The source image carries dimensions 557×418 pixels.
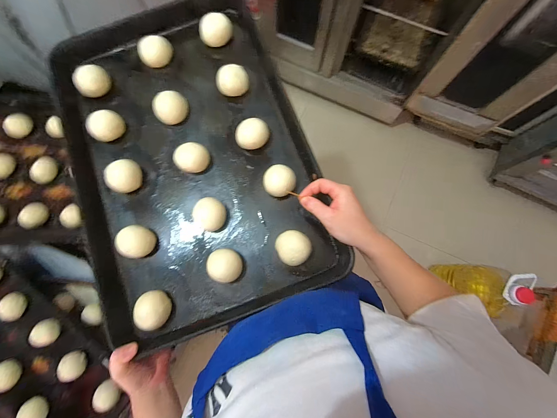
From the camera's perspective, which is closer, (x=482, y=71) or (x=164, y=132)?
(x=164, y=132)

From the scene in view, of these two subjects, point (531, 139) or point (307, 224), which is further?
point (531, 139)

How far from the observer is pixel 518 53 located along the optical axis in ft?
3.516

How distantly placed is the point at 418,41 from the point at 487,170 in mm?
980

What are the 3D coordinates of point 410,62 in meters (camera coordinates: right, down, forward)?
(0.717, -0.794, 1.288)

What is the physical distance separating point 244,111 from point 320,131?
160.0 centimetres

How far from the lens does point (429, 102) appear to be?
1531 mm

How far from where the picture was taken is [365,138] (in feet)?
6.202

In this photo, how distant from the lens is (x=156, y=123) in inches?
18.07

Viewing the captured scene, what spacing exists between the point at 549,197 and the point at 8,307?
2617mm

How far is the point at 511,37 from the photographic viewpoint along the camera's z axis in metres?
0.977

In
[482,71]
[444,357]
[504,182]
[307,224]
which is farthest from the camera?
[504,182]

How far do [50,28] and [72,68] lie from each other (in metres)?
0.682

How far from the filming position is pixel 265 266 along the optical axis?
0.411 metres

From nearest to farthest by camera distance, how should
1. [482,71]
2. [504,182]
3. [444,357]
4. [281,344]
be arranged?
[444,357]
[281,344]
[482,71]
[504,182]

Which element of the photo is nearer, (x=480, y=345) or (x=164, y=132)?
(x=480, y=345)

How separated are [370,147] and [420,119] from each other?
400mm

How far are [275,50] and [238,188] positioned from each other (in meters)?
1.409

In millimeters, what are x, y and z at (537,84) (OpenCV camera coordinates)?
(1139, -549, 1041)

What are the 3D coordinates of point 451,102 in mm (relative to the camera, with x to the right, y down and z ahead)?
(1036, -634, 1418)

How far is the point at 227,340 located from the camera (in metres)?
0.314

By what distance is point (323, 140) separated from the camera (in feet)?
6.431

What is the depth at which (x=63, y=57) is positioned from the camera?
420mm
